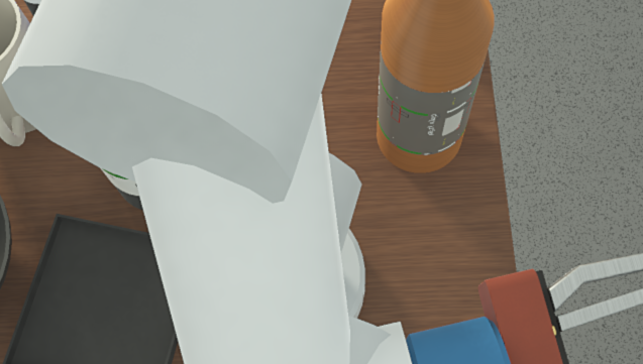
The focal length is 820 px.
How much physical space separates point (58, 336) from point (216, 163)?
1.485 feet

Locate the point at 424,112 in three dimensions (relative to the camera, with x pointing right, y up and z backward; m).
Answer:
(0.076, 0.052, -0.605)

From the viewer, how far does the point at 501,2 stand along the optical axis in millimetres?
1707

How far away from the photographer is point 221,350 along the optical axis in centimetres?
33.5

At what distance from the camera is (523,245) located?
1513 mm

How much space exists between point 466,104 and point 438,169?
10.9 cm

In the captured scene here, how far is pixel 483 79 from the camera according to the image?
74.6cm

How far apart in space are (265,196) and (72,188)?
0.47m

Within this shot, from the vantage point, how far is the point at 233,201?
0.30 meters

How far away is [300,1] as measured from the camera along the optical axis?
0.27m

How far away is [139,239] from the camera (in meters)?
0.70

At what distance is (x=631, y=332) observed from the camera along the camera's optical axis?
4.744ft

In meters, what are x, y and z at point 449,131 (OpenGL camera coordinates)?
(0.101, 0.040, -0.645)

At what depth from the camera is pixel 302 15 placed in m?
0.27

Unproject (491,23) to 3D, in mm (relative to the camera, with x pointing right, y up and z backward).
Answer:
(113, 106, -546)
